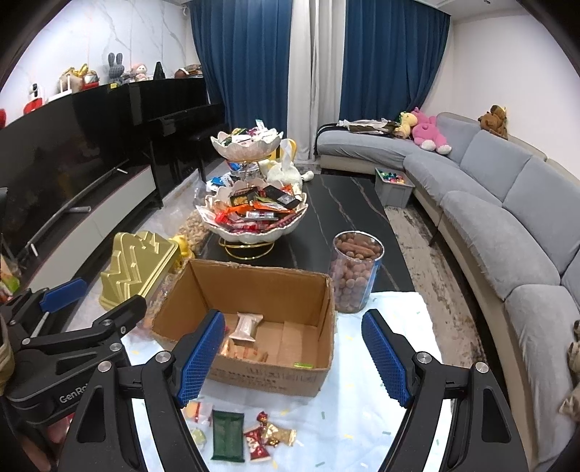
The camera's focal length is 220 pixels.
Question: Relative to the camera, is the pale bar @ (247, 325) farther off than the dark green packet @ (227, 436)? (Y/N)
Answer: Y

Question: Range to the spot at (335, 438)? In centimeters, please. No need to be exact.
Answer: 25 cm

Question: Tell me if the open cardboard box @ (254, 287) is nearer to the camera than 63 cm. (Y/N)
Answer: Y

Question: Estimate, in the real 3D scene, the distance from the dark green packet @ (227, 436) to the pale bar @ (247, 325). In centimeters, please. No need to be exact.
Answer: 20 cm

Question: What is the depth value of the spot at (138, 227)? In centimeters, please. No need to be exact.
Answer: 139 cm

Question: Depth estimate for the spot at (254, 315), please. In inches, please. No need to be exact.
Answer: 16 in

